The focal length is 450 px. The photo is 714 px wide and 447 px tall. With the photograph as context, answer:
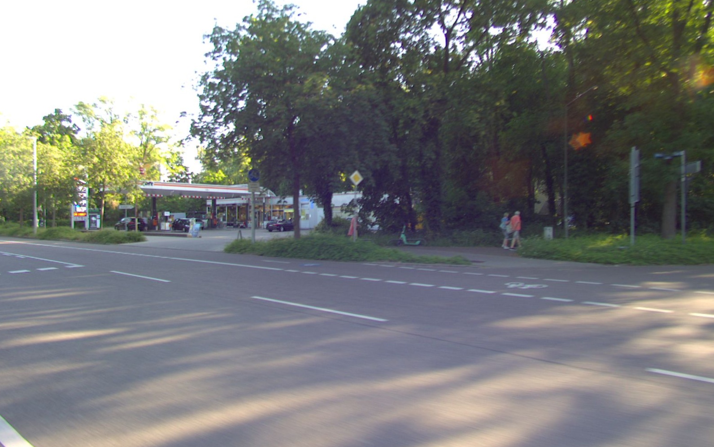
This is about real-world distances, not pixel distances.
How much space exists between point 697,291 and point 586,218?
1825cm

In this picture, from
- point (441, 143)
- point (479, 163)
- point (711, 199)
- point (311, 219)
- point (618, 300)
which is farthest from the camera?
point (311, 219)

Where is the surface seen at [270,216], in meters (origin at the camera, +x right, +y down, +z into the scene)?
(-11.84, -0.95, 60.04)

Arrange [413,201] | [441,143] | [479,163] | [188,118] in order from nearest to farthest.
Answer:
[188,118], [441,143], [413,201], [479,163]

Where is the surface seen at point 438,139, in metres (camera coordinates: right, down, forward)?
(4.16, -4.18, 23.13)

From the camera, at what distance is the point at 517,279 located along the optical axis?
1118 cm

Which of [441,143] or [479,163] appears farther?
[479,163]

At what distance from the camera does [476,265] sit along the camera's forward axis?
568 inches

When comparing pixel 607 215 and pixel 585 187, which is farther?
pixel 607 215

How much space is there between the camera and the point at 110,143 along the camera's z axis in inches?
1134

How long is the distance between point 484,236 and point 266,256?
11.3m

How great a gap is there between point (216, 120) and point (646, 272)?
13.8 meters

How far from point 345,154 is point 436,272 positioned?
9250 mm

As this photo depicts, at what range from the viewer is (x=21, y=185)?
3919cm

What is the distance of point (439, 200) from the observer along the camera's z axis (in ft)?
77.4

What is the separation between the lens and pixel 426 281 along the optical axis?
34.7 feet

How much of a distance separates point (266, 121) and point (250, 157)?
6.39 feet

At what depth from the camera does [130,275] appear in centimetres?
1081

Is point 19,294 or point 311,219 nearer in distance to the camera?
point 19,294

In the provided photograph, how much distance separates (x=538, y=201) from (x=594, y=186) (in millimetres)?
6285

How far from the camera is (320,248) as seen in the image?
53.5ft

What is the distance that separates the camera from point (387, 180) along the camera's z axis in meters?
26.8

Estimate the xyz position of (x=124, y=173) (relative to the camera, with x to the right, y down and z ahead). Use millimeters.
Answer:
(-16974, -3558, 31465)
